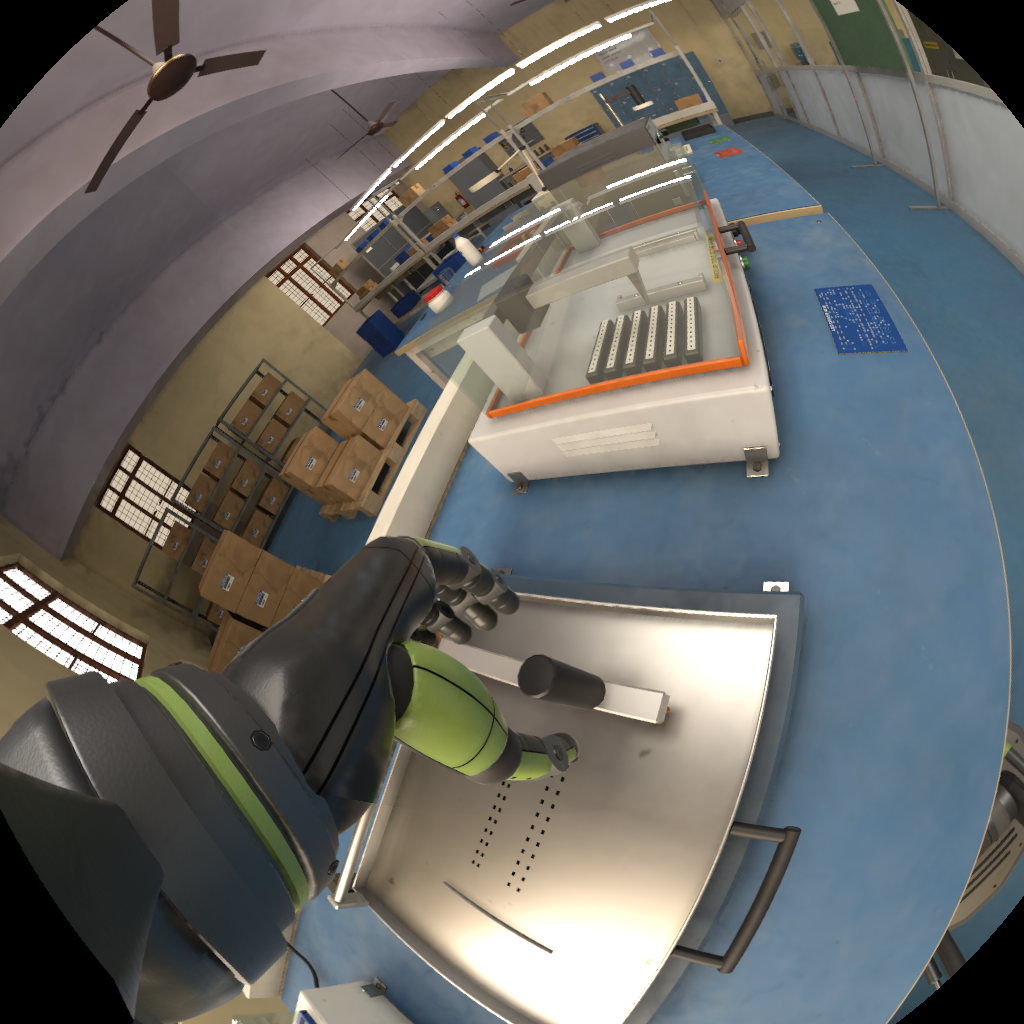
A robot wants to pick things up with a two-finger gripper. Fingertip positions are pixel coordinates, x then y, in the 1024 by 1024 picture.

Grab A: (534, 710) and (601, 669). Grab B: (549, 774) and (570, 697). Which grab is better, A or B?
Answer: A

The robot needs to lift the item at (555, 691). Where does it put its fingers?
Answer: [[569, 745], [584, 629]]

